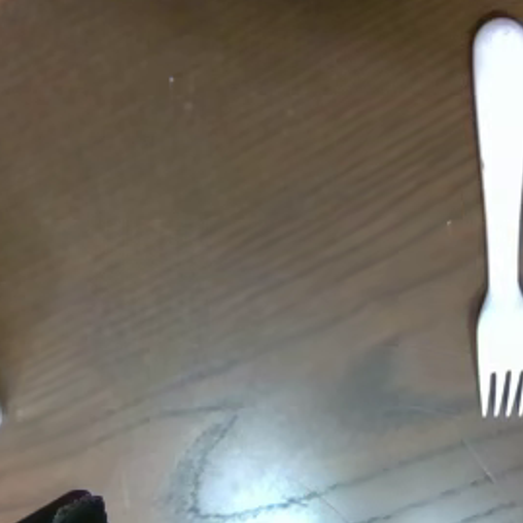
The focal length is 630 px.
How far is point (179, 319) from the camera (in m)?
0.26
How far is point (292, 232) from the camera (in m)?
0.26
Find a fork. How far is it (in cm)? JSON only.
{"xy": [506, 331], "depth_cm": 25.7}
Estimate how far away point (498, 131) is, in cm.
24.5
